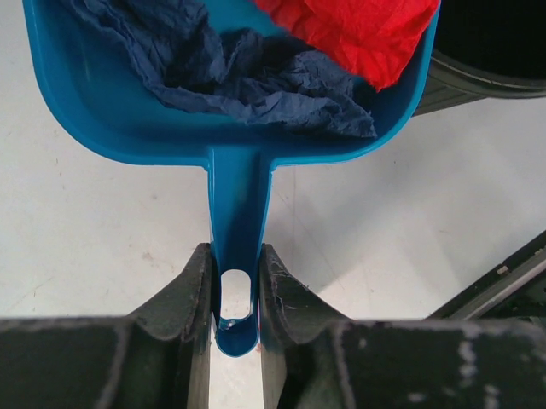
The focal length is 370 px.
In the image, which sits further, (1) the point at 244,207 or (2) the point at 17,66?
(2) the point at 17,66

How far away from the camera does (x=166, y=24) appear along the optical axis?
11.1cm

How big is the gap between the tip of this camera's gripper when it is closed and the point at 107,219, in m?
0.32

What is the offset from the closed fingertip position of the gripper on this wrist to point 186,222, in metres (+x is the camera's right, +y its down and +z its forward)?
(-0.091, 0.003, 0.282)

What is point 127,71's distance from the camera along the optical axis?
11.5cm

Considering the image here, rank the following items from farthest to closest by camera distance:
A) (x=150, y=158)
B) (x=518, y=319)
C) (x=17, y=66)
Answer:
(x=518, y=319)
(x=17, y=66)
(x=150, y=158)

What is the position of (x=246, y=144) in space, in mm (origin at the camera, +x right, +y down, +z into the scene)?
(-9, -19, 117)

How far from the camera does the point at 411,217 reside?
47.5cm

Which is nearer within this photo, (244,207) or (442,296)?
(244,207)

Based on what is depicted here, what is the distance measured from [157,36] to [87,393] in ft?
0.36

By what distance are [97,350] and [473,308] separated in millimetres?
546

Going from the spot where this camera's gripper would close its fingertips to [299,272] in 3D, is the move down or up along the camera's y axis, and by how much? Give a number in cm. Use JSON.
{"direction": "down", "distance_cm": 6.5}

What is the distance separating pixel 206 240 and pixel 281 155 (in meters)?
0.34

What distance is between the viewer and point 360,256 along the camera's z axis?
46.6cm

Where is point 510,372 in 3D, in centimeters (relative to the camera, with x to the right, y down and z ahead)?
(2.1, 1.5, 3.3)

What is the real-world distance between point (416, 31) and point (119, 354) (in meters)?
0.11

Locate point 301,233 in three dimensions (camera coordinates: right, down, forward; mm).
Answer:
(34, 35, 453)

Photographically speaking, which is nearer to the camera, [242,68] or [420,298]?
[242,68]

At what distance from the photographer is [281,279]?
0.10m

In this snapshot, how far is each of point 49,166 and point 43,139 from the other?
32 millimetres

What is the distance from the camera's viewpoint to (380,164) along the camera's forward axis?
18.36 inches

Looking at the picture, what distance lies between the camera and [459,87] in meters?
0.20

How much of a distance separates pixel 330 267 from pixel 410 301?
115 millimetres

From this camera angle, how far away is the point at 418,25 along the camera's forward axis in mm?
109

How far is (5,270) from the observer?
1.308 feet

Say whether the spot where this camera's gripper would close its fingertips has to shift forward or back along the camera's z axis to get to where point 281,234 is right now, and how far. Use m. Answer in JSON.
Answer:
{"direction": "forward", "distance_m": 0.300}

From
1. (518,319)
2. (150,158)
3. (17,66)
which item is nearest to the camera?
(150,158)
